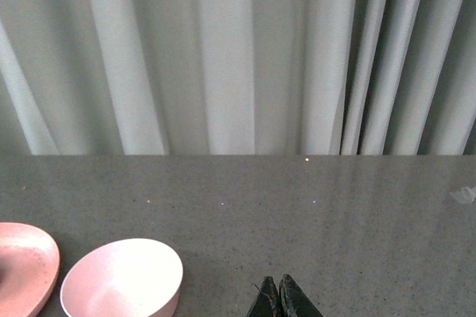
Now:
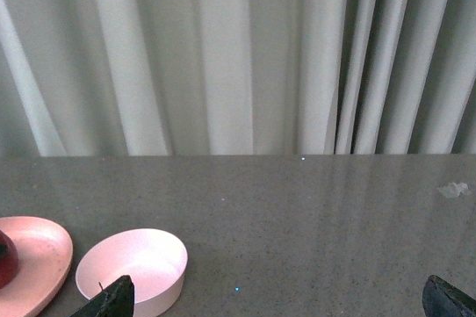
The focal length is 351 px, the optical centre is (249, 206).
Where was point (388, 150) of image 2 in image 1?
[397, 150]
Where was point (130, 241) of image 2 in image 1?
[121, 251]
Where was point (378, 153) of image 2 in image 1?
[386, 153]
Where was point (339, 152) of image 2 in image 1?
[345, 151]
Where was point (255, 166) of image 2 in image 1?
[256, 167]
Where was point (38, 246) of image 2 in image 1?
[22, 255]
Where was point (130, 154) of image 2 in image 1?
[125, 153]
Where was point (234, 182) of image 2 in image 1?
[235, 184]
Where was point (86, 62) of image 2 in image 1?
[79, 56]
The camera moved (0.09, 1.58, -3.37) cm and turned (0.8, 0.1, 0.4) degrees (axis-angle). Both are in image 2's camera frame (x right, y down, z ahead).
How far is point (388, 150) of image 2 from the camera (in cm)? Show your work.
Same point in image 1: (397, 150)
Lens distortion: small
With the camera's turn undone = (397, 150) rotated by (-0.8, -0.1, -0.4) degrees = (396, 154)
Shift in x = 396 - 388 = 8 px, too small to triangulate
Depth by eye ≈ 71.7 cm
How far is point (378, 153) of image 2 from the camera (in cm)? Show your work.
Same point in image 1: (386, 153)
Lens distortion: small
With the camera's turn undone = (386, 153) rotated by (-0.8, -0.1, -0.4) degrees = (385, 157)
Shift in x = 385 - 378 = 7 px, too small to triangulate
Depth by eye ≈ 73.1 cm
